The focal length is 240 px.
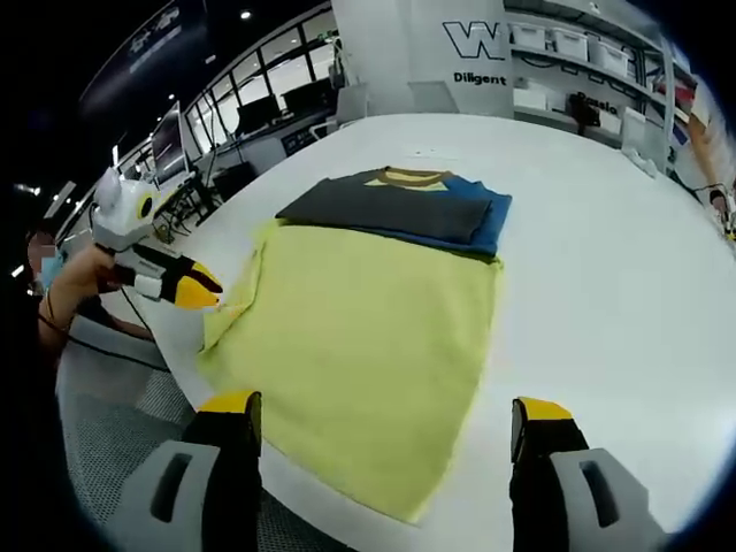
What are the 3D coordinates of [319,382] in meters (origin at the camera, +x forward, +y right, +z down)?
(0.179, -0.047, 0.077)

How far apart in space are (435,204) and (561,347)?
9.27 inches

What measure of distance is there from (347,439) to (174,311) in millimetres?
344

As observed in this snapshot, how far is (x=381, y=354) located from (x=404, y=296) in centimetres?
6.1

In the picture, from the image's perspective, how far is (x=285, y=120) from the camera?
213.3 cm

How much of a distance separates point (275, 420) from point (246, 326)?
4.53 inches

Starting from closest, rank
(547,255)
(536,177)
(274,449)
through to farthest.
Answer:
(274,449), (547,255), (536,177)

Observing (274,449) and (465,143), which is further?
(465,143)

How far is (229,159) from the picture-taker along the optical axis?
209.5cm

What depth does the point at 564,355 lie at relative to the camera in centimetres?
14.8

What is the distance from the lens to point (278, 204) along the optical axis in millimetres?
433

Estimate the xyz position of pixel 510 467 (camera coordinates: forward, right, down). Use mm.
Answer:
(108, 86, 119)

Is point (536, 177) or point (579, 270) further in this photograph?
point (536, 177)

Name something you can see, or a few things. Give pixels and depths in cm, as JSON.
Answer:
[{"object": "yellow garment", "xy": [368, 321], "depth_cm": 21.0}]

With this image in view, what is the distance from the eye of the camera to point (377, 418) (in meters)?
0.152

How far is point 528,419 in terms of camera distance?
0.075 m

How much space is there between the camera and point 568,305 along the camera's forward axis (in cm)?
17.5

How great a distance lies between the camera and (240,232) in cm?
39.0
